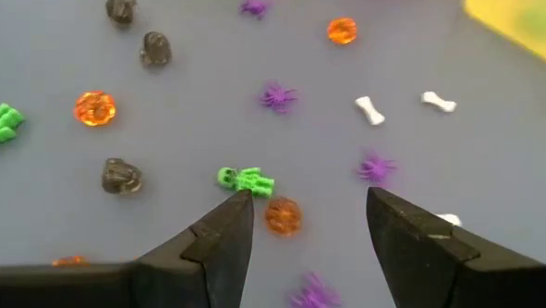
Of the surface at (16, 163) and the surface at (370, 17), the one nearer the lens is the surface at (16, 163).
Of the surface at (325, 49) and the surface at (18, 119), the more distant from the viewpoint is the surface at (325, 49).
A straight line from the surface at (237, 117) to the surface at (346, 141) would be 81 mm long.
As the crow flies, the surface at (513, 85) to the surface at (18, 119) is 392 mm.
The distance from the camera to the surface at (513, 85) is 271 mm.
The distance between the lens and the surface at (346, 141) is 220 mm.
